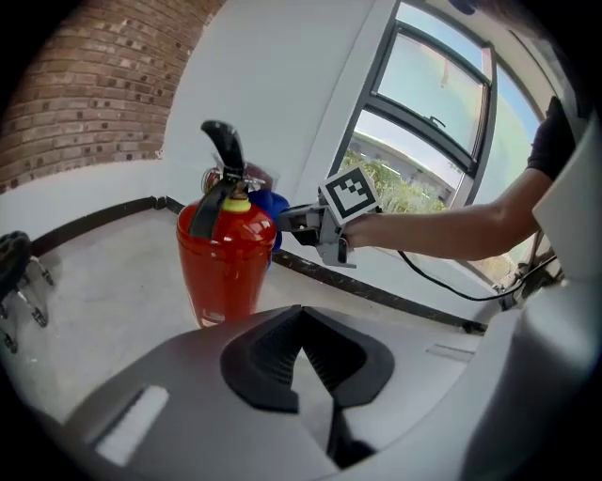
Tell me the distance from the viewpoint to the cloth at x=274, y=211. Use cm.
~23.3 cm.
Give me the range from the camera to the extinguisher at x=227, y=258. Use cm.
~13.3 cm.
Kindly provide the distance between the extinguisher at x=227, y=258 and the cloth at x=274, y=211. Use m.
~0.123 m.
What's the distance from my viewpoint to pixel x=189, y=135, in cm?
~60.1 cm.
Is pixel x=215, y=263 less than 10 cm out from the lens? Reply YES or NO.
NO.
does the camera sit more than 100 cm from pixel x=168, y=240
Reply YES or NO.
NO.
